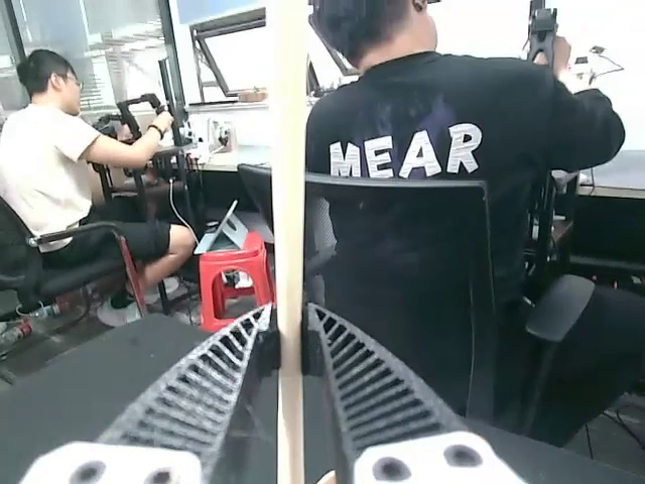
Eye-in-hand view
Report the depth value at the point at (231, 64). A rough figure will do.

206 centimetres

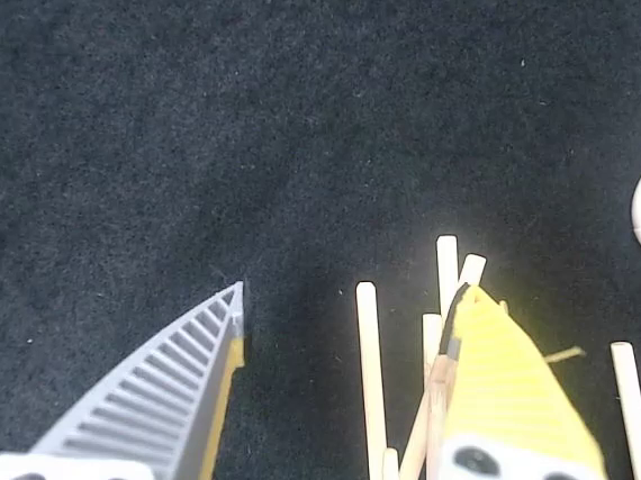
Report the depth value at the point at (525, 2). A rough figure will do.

17 centimetres

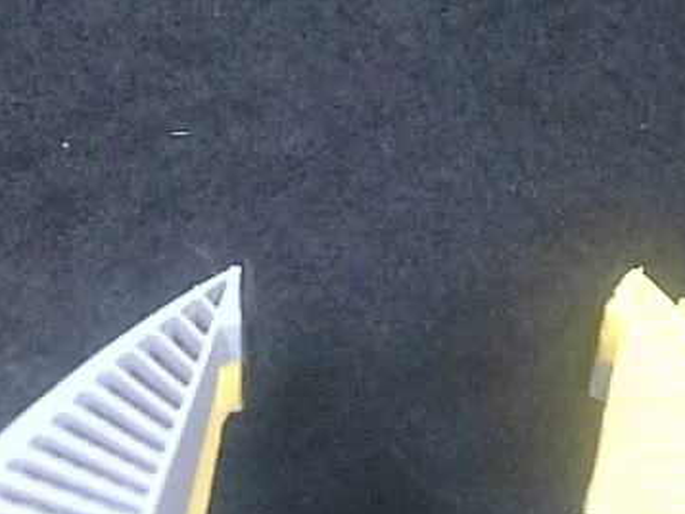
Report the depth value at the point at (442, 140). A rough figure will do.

17 centimetres

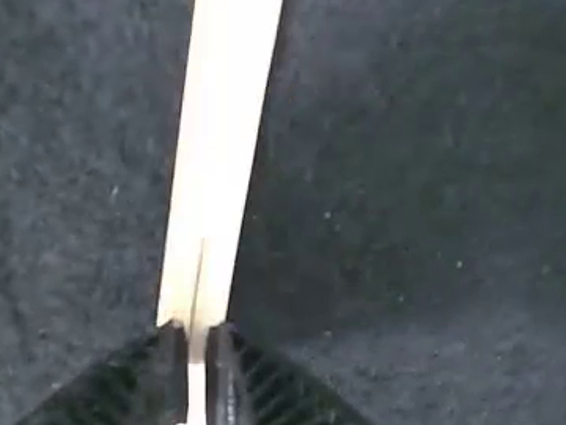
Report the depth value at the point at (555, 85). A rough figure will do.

11 centimetres

